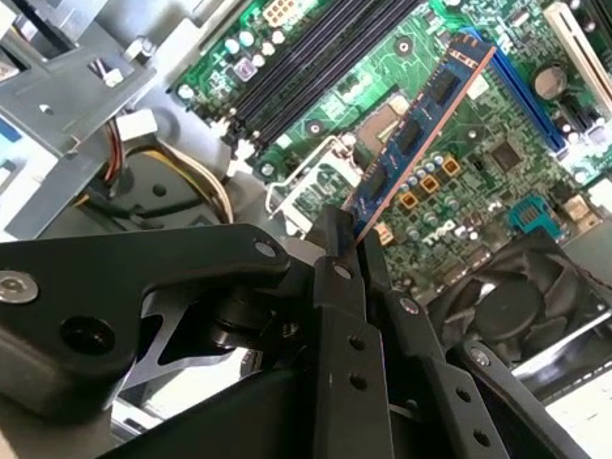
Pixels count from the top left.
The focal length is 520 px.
What's the depth to the spot at (521, 47), in mm? Reply in plain English.

322mm or so.

What's the depth to the ram at (419, 124), in mm? Reply in plain English.

145mm or so.

What's the depth to the spot at (39, 69), in mm? Reply in plain English.

233mm or so.

What's the depth to the spot at (132, 419), in mm? Reply in plain English.

261mm or so.

What's the depth to the spot at (136, 343), in mm? Reply in plain English.

73mm or so.

What's the depth to the spot at (306, 45), in mm? Reply in plain English.

316mm or so.

The spot at (489, 379) — depth, in mm? Reply in plain English.

It's about 105mm away.

Quick one: depth of the spot at (475, 136), in mm? Reply in plain English.

Roughly 348mm.

